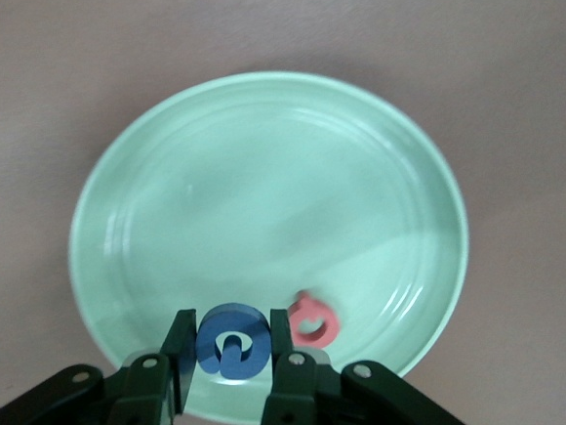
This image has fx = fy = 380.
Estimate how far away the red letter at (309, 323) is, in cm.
22.8
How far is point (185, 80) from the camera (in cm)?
18.4
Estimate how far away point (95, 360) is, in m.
0.237
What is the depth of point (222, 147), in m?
0.190
